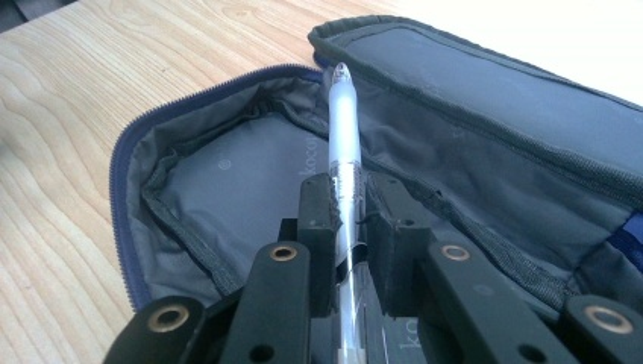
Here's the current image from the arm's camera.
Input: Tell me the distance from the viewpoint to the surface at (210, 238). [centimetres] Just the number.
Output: 14.9
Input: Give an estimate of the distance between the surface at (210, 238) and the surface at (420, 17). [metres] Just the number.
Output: 0.239
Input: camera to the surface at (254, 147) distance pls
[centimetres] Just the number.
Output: 18.3
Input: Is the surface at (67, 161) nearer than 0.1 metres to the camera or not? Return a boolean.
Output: False
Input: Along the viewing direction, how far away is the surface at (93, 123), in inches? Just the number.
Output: 8.7
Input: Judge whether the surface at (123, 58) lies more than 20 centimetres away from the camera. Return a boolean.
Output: True
